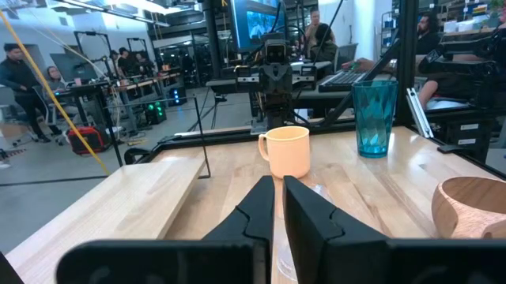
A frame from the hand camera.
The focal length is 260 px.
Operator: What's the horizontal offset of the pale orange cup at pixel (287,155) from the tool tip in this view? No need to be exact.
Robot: Right by 0.05 meters.
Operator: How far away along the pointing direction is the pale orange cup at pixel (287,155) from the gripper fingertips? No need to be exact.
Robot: Around 0.35 meters.
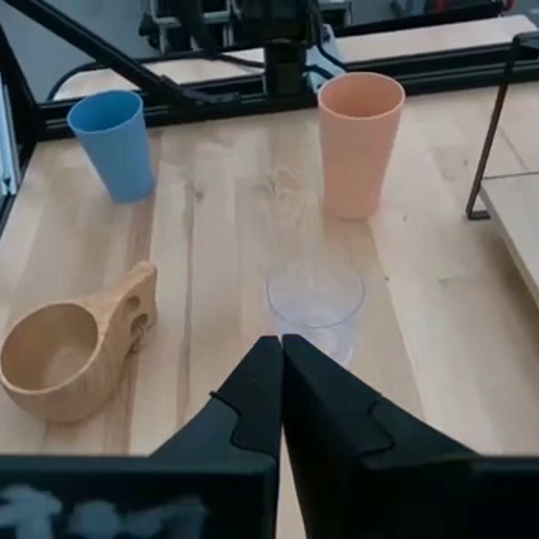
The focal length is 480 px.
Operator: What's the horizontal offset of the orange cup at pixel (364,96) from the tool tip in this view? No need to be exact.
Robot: Right by 0.11 meters.
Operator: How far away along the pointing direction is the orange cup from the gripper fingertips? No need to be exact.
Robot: Around 0.39 meters.
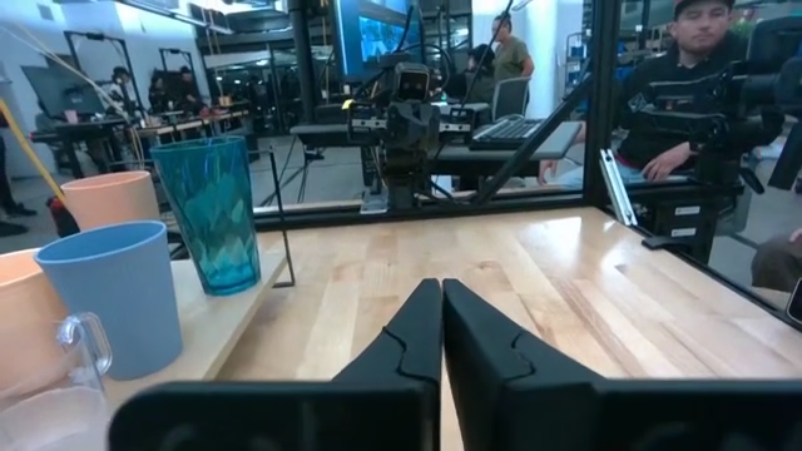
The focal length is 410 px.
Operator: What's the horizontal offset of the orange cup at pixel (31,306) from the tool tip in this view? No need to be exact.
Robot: Left by 0.27 meters.
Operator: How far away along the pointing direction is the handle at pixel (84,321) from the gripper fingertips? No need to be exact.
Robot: Around 0.11 meters.
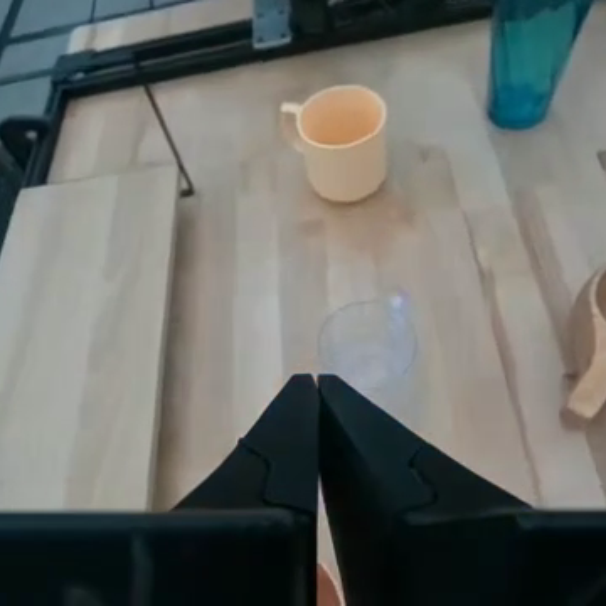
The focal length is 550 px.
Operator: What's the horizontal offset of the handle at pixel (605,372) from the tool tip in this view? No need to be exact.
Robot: Right by 0.22 meters.
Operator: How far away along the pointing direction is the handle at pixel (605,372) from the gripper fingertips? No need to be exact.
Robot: Around 0.24 meters.
